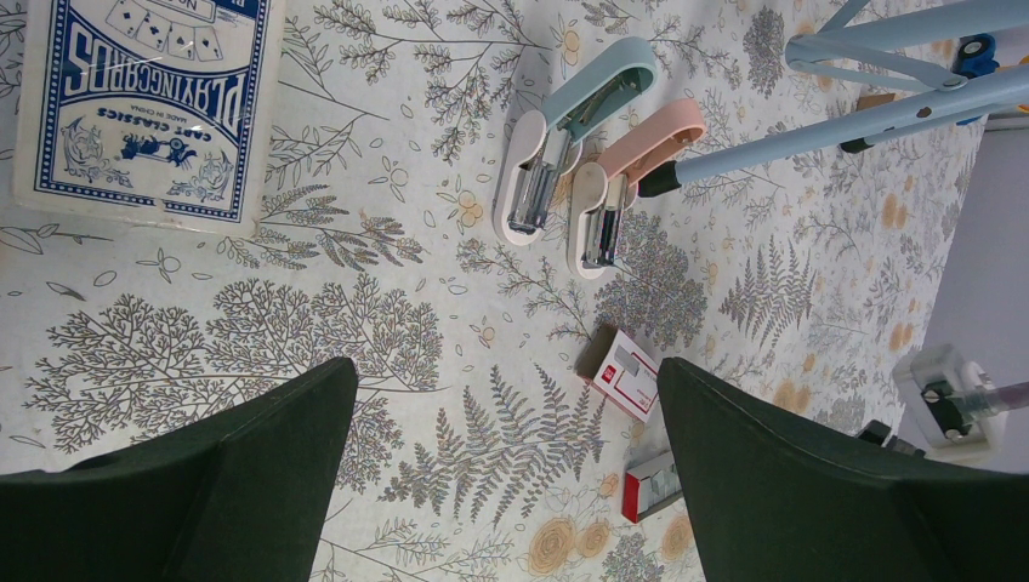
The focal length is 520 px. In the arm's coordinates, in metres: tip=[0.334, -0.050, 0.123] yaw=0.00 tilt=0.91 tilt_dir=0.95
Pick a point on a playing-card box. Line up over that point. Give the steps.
Playing-card box: pixel (145, 115)
Spot straight below the gripper: (364, 302)
Gap right in the picture ~ -0.076 m
Gap up in the picture ~ 0.073 m
Picture right, in the arm's axes = (cos(yaw), sin(yaw)) = (cos(0.00), sin(0.00)) = (1.000, 0.000)
Picture up, in the arm's axes = (-sin(yaw), cos(yaw)) = (0.000, 1.000)
Move = gap right * picture right + gap up * picture up = -0.076 * (1.000, 0.000) + 0.073 * (0.000, 1.000) = (-0.076, 0.073) m
New position = tip + move = (0.334, -0.050) + (-0.076, 0.073) = (0.258, 0.023) m
Length of the move = sqrt((-0.076)**2 + 0.073**2) = 0.105 m
Lined up before moving (within 0.02 m)? 0.105 >= 0.02, so no
